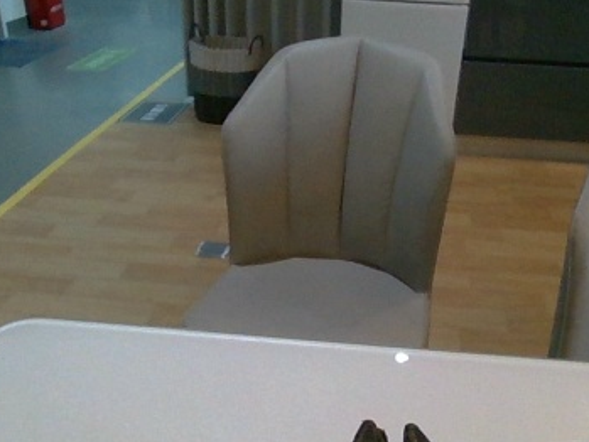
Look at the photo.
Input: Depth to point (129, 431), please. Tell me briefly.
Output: The distance from the camera to point (129, 431) is 61.0 cm.
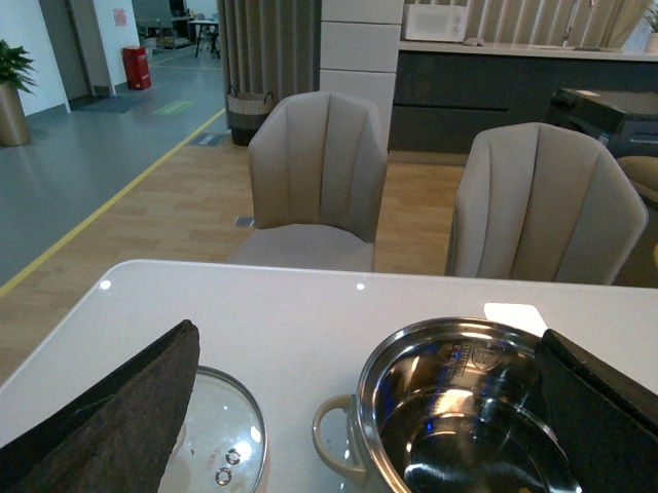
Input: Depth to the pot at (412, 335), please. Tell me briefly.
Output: The distance from the camera to the pot at (412, 335) is 41.8 cm.
